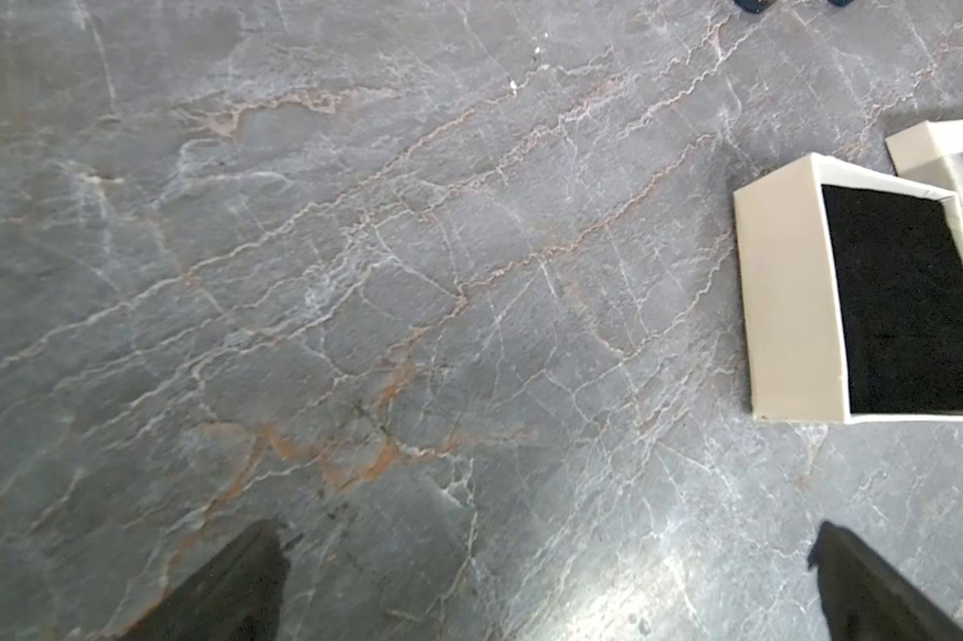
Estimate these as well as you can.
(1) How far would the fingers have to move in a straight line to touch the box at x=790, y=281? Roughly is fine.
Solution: 103 mm
